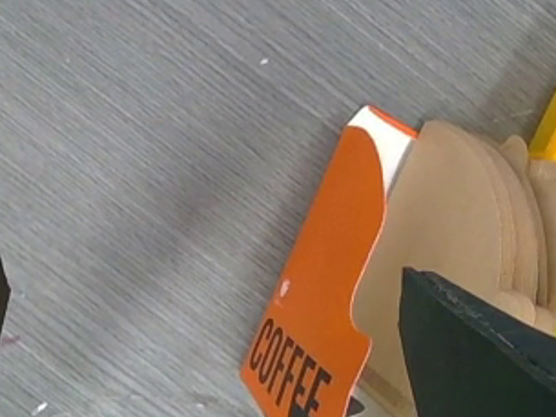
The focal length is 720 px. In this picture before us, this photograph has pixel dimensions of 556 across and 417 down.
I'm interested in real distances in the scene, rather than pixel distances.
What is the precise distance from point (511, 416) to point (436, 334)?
1.22 inches

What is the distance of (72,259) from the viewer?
326mm

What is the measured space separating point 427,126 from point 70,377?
0.667 ft

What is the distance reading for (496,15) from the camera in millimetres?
351

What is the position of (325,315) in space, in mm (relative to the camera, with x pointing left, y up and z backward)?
(-17, -39, -261)

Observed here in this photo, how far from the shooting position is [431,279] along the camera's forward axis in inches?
5.45

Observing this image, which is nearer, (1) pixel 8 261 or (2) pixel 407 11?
(1) pixel 8 261

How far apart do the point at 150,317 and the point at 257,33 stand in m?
0.143

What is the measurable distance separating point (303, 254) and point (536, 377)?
228mm

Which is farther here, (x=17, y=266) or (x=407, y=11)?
(x=407, y=11)

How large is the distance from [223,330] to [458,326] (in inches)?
9.03

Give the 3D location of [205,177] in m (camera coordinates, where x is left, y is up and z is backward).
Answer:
(0.035, 0.015, -0.333)

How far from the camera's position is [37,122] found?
1.052ft

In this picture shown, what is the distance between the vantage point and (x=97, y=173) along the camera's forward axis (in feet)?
1.069

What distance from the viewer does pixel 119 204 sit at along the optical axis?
32.8 centimetres

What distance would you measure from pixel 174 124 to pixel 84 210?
5.8 centimetres

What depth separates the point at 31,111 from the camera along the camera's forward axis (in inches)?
12.60

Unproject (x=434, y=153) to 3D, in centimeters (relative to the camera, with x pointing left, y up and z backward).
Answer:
(-6.7, 2.4, -31.7)

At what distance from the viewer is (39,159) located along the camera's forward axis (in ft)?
1.054

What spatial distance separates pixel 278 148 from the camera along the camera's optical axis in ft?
1.108
